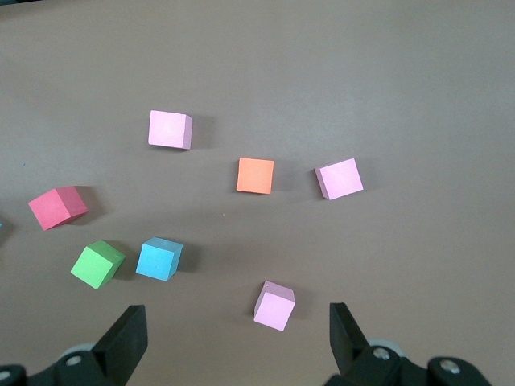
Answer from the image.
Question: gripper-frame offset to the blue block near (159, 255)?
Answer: left: 16.8 cm, then down: 9.9 cm, then forward: 40.0 cm

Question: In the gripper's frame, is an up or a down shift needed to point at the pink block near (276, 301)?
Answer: down

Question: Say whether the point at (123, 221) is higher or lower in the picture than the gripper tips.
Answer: higher

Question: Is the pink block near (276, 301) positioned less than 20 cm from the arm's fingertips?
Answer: no

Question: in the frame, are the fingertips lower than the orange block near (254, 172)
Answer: yes

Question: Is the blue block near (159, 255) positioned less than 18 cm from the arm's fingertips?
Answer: no

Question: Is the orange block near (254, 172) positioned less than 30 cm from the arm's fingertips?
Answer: no

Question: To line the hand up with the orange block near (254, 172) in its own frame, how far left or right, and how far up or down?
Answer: right: 0.6 cm, then up: 5.3 cm

